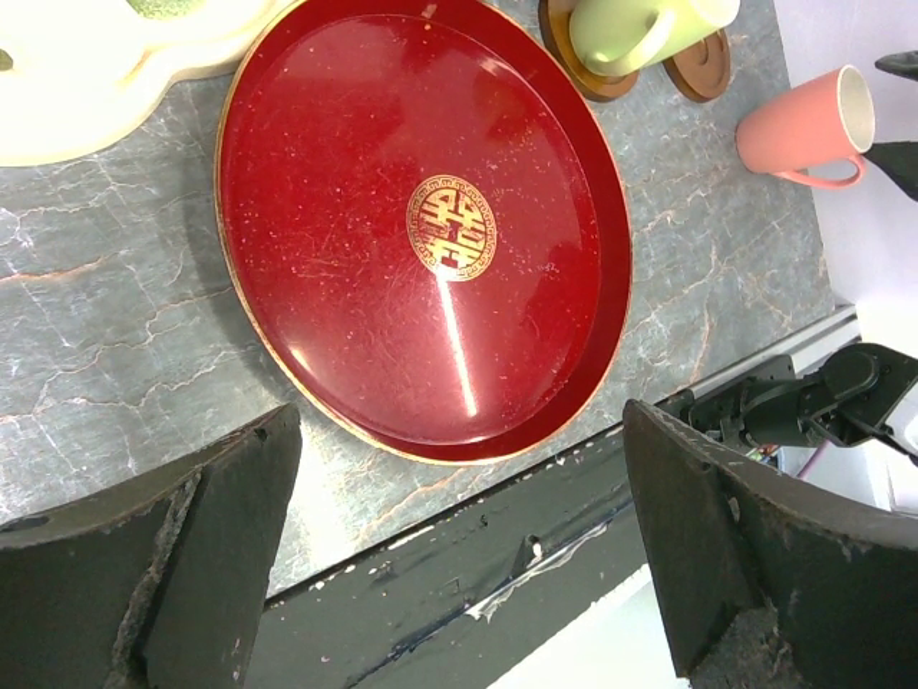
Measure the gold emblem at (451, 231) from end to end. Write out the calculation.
Real size ~ 7.0 cm
Edges: (451, 175), (451, 280)
Size in pixels = 280 - 175 = 105 px
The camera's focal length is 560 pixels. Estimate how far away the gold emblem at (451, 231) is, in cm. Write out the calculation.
Distance from the camera = focal length * real size / size in pixels = 560 * 7.0 / 105 = 37.3 cm
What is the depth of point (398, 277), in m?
0.34
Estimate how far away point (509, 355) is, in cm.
38.9
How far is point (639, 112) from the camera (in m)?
0.50
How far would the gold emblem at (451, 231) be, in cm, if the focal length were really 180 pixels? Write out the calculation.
Distance from the camera = focal length * real size / size in pixels = 180 * 7.0 / 105 = 12.0 cm
